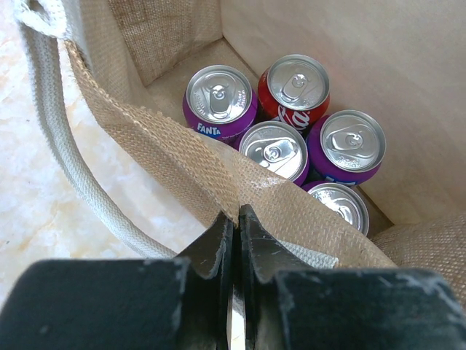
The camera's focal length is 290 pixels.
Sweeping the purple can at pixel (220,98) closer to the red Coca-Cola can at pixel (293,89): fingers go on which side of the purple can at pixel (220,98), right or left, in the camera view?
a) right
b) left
b) left
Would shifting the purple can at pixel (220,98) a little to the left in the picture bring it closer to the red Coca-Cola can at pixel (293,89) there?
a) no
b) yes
a) no
